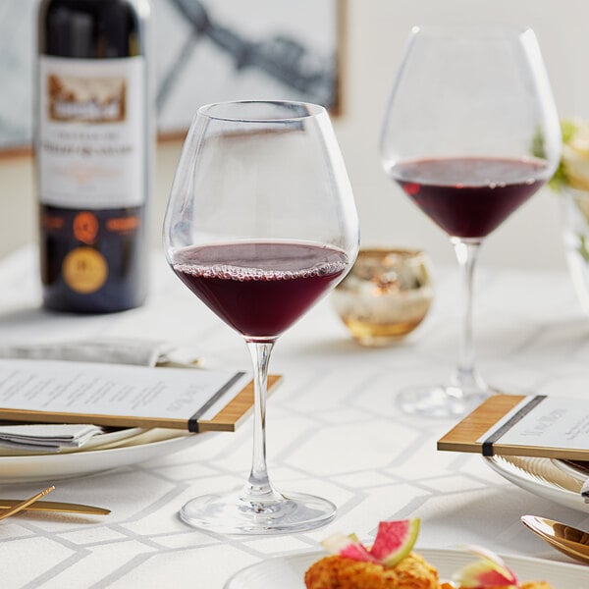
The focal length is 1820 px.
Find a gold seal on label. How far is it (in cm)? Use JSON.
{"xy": [84, 270], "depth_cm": 139.7}
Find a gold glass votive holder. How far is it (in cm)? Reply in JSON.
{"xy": [384, 294], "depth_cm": 129.0}
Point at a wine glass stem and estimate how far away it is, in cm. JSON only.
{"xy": [259, 421], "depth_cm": 96.0}
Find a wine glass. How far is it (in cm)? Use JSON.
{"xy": [261, 260], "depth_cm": 92.5}
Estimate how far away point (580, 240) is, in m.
1.33
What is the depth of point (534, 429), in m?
0.97
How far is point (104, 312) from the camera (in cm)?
140.9
